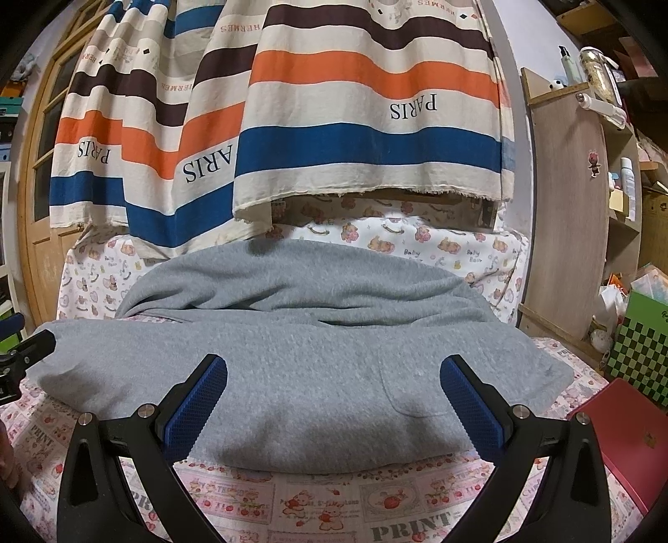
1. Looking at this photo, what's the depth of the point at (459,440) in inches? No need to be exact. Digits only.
6
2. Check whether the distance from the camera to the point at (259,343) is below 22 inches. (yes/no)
Yes
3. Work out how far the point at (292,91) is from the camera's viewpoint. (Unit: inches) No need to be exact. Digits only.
12
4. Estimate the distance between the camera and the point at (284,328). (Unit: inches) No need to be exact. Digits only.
11
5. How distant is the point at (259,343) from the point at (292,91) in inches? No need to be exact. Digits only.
14
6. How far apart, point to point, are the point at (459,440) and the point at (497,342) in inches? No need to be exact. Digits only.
6
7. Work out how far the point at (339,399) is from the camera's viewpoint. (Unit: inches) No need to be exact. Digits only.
8
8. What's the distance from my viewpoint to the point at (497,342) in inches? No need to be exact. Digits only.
10
